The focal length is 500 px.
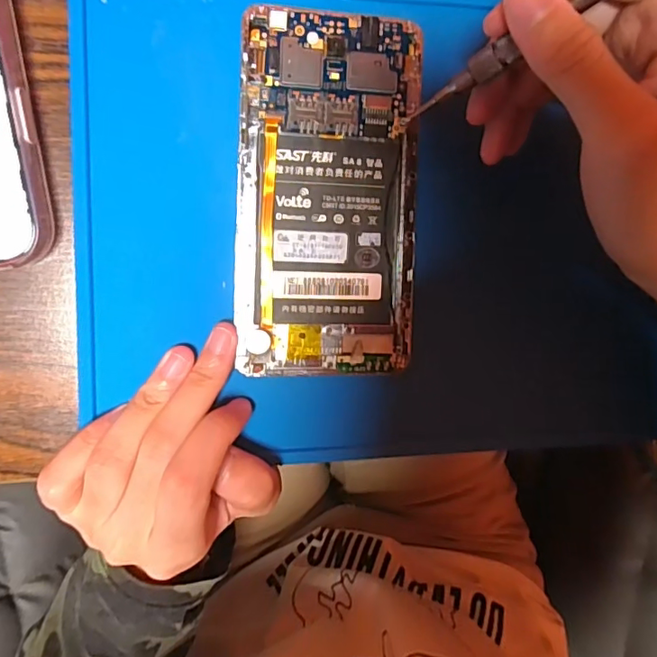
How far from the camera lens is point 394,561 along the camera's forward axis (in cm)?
43.7

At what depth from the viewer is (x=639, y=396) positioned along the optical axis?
0.778 feet

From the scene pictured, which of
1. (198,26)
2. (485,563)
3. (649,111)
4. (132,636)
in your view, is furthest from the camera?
(485,563)

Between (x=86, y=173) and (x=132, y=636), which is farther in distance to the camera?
(x=132, y=636)

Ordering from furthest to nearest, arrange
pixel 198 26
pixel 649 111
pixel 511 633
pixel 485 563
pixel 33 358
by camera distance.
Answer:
pixel 485 563 → pixel 511 633 → pixel 33 358 → pixel 198 26 → pixel 649 111

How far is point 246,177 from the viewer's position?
0.186m

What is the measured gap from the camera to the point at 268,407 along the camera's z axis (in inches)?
8.45

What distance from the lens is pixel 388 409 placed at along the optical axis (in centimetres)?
22.8

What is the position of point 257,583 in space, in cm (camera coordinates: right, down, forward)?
(-5.8, 20.6, 45.7)

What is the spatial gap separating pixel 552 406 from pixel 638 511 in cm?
36.2

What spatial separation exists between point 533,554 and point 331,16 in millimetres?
535

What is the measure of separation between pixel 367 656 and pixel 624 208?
0.316m

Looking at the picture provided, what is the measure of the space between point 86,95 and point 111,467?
0.439 feet

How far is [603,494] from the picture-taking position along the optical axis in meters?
0.535

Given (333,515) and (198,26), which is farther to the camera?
(333,515)

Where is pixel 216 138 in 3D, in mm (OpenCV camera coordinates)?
(-44, -76, 190)

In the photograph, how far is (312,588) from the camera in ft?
1.308

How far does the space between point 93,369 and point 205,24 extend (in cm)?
13.8

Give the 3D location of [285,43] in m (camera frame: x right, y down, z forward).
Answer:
(-0.016, -0.108, 0.176)

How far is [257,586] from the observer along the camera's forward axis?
45.6 centimetres

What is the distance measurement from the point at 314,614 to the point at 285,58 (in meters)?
0.365

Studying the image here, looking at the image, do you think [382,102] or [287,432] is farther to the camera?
[287,432]

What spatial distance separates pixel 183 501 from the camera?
0.584 ft
